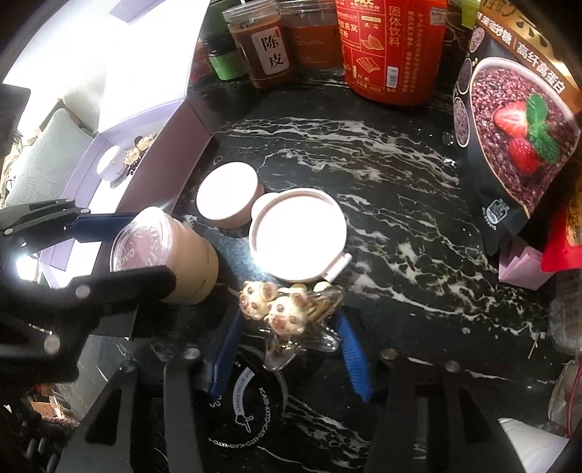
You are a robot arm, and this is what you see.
Edge to edge, how wide is the white round compact at (298, 233) (inches)? Roughly is fine. Just the number. Answer: 2
Check which of the white round compact at (298, 233) and the black powder jar at (251, 411) is farther from the camera. Answer: white round compact
Tell me the distance between the black powder jar at (251, 411) and the white round compact at (298, 233). (Unit: inches) Roughly is fine. Just the number. Answer: 4
